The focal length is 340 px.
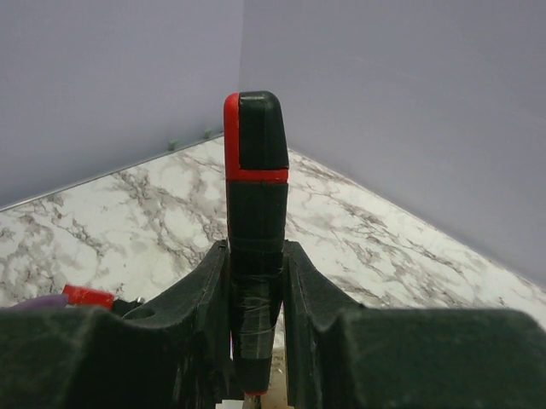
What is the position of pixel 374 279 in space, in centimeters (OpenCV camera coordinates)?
(15.3, 11.2, 51.3)

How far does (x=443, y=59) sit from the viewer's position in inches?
20.79

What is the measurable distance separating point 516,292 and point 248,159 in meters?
0.617

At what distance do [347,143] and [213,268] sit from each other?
2.120 feet

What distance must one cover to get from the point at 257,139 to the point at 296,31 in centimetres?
69.5

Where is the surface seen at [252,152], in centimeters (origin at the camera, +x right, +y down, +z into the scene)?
(-0.6, -1.3, 8.3)

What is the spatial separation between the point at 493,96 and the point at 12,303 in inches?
28.35

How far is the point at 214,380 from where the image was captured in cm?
8.9

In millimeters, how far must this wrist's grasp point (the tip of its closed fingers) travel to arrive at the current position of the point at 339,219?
486

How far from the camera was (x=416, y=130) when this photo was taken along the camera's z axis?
602mm

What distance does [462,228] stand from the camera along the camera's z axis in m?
0.615

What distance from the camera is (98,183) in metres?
0.606

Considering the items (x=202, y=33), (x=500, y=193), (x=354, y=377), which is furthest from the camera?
(x=202, y=33)

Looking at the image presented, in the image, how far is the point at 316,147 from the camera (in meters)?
0.771

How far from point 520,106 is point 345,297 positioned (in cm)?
55.4

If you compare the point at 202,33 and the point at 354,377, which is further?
the point at 202,33

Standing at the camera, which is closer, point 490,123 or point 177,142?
point 490,123

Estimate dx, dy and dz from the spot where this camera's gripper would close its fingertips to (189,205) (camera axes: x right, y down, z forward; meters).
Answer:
(-0.146, -0.022, 0.443)

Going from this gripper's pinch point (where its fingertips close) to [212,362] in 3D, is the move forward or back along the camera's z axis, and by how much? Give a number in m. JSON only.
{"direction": "back", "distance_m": 0.065}

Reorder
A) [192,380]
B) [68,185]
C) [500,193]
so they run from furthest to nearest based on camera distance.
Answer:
[68,185] → [500,193] → [192,380]

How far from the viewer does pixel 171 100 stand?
723 mm

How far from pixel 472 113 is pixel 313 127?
0.322 m

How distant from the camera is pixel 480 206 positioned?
0.579m

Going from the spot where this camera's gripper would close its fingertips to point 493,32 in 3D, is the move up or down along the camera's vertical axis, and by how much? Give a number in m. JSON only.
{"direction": "up", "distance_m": 0.269}

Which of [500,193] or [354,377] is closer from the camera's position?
[354,377]

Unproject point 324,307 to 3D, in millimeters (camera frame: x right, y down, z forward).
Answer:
(11, 23, 77)

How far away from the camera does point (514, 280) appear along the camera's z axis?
55.4 centimetres
